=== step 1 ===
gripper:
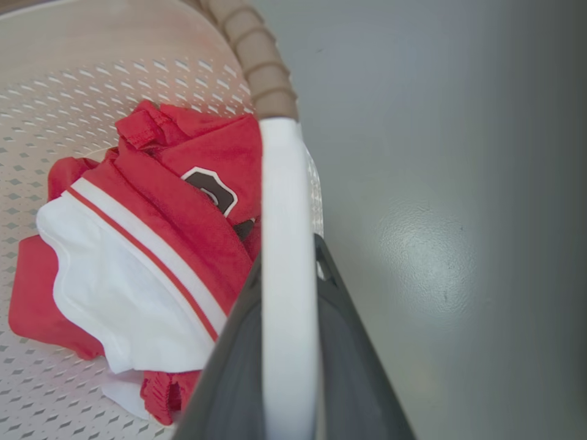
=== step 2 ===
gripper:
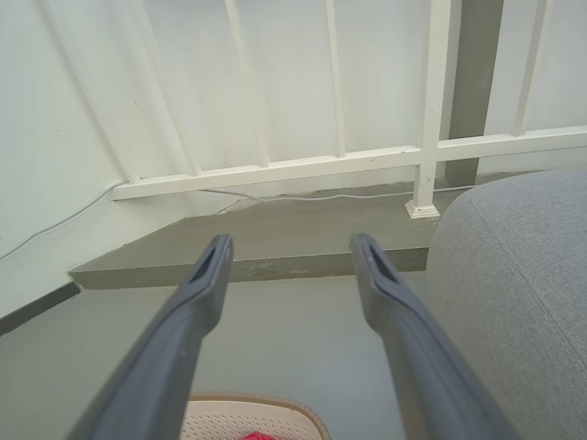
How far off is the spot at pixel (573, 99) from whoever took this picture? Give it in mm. about 678 mm
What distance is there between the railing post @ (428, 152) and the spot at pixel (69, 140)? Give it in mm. about 872 mm
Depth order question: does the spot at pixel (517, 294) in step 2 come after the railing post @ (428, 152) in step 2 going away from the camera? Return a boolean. false
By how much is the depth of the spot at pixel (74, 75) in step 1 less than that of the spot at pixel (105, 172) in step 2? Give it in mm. 643 mm
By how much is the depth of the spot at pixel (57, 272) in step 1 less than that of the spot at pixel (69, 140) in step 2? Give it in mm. 547 mm
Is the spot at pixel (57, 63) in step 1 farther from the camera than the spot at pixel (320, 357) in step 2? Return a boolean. false
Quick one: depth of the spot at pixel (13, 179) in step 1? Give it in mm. about 203 mm
